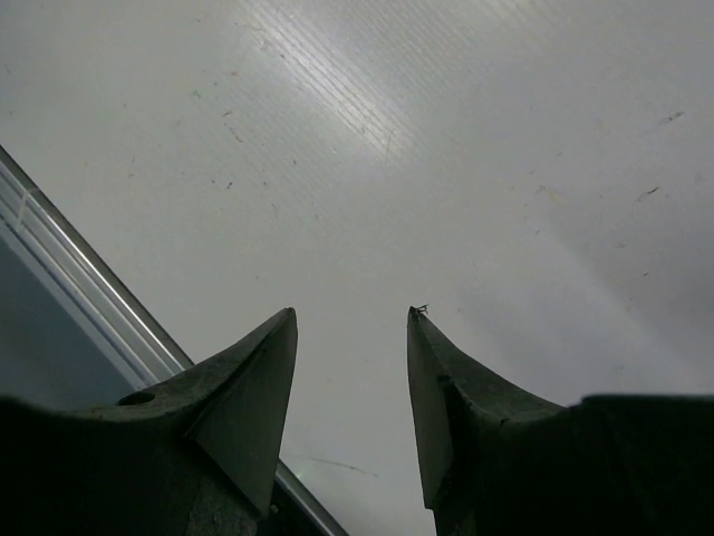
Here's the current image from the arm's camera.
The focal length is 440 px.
Operator: Estimate how far from the lens the surface at (558, 213) is. (in cm)
Robot: 23.9 cm
Operator: Tell me which of the surface at (66, 373) and the surface at (201, 277) sits nearer to the lens.
Robot: the surface at (201, 277)
Operator: Is the surface at (457, 466) at less than 3 cm from the camera? Return a boolean.
Robot: false
Operator: What distance is the surface at (362, 287) from the camera at (cm)?
Robot: 31.1 cm
Operator: Depth to the surface at (385, 264), please. (in cm)
Robot: 29.7 cm
Operator: Is the surface at (339, 147) out past 10 cm from the camera? Return a boolean.
Robot: true
